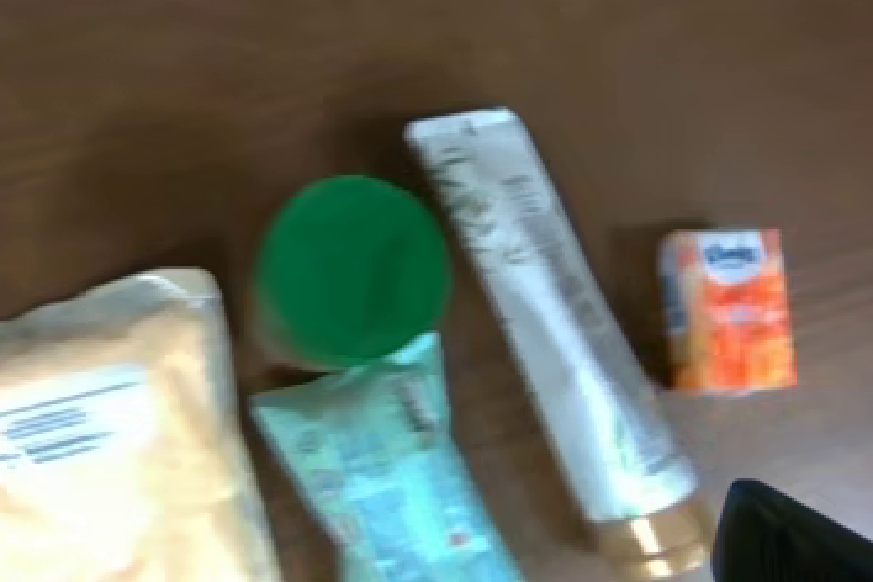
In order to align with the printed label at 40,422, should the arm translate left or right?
left

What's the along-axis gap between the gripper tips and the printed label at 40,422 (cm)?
17.5

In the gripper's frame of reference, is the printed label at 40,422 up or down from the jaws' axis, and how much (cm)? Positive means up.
-12.3

